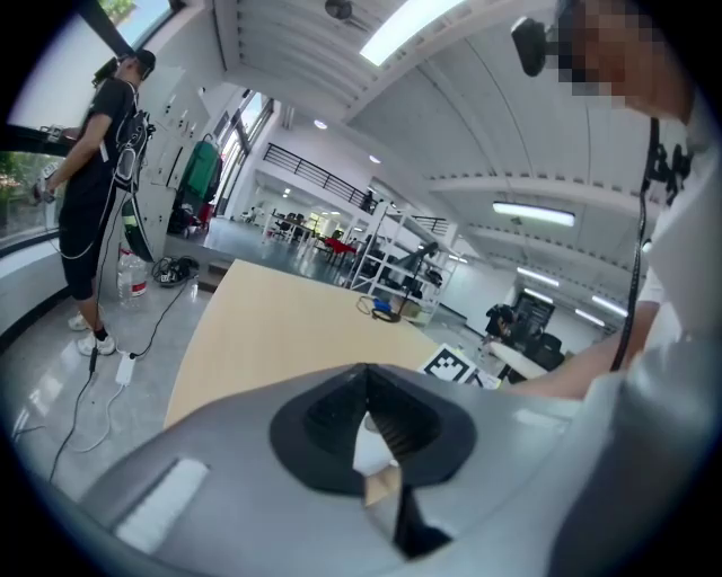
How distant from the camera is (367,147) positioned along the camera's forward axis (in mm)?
2244

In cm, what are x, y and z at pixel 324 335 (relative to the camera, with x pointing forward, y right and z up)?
(49.7, -11.5, -15.6)

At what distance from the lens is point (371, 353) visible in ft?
1.66

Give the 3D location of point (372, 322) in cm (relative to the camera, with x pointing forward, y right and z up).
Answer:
(76.0, 4.8, -17.7)

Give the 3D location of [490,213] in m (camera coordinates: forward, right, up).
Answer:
(2.769, 2.535, 1.401)

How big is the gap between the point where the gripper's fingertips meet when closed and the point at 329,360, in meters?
0.33

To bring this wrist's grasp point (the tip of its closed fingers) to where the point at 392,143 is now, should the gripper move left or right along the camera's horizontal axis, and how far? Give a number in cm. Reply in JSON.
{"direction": "right", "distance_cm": 45.1}

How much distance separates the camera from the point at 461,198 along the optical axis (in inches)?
111.96

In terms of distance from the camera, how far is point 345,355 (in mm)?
444

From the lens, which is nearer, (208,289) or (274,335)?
(274,335)

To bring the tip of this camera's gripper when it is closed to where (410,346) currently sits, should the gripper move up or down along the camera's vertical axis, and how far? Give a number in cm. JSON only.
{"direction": "down", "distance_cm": 20.6}

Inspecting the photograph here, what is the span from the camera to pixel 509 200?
2.04 meters

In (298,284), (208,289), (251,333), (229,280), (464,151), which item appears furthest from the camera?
(464,151)

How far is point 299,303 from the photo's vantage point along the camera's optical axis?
628 mm

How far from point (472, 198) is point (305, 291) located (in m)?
3.39

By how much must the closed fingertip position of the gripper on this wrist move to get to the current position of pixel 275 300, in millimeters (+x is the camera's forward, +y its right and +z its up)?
(452, -313, -4)

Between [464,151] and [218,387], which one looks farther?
[464,151]

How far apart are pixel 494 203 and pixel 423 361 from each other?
260.2 centimetres

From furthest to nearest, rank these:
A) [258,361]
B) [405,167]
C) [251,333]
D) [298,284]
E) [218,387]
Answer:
[405,167]
[298,284]
[251,333]
[258,361]
[218,387]

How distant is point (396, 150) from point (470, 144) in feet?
3.93

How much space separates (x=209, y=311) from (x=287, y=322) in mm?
212

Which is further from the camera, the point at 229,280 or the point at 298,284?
the point at 298,284

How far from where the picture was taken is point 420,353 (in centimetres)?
63.3

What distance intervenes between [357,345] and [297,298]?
31.8 centimetres

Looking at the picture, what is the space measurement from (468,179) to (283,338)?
10.152 feet

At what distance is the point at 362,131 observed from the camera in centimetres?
201.4

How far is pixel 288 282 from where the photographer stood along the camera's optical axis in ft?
2.58
